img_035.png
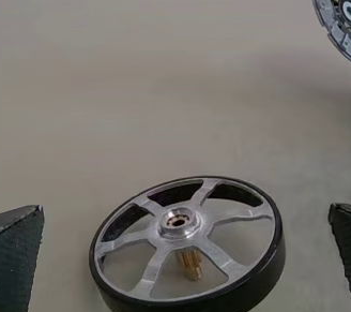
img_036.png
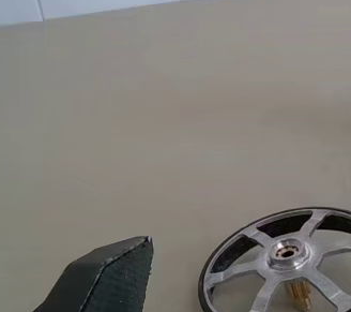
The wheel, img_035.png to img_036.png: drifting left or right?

Right.

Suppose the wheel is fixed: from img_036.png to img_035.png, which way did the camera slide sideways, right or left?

Right.

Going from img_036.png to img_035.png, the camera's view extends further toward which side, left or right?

Right.

